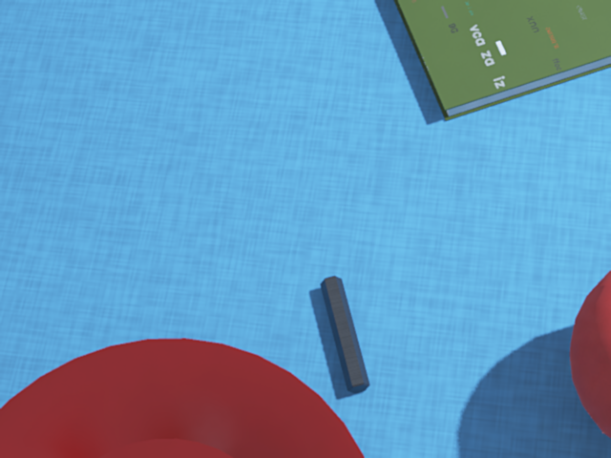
**Question:** the depth at the spot at (338, 433)?
**Answer:** 581 mm

**Question:** Depth estimate for the spot at (530, 61), please.
**Answer:** 658 mm

**Question:** Calculate the distance from the spot at (368, 138) to the spot at (338, 433).
**Answer:** 142 mm

**Question:** So how far away from us is the spot at (160, 176) in this picture?
**Answer:** 663 mm

